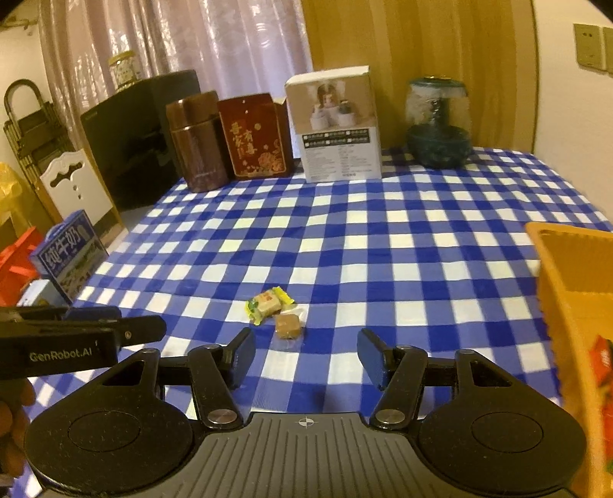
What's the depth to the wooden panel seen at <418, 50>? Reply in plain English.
Depth: 406 mm.
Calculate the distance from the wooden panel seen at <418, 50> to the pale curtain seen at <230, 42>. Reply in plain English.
Around 1105 mm, point to point.
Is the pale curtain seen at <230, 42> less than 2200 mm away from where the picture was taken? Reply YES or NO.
YES
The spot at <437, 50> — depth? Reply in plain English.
Close to 397 mm.
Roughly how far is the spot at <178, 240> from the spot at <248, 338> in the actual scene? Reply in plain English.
Somewhere around 347 mm.
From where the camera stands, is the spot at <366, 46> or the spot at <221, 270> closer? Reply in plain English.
That's the spot at <221, 270>.
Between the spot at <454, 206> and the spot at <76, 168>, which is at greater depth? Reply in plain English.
Looks like the spot at <76, 168>.
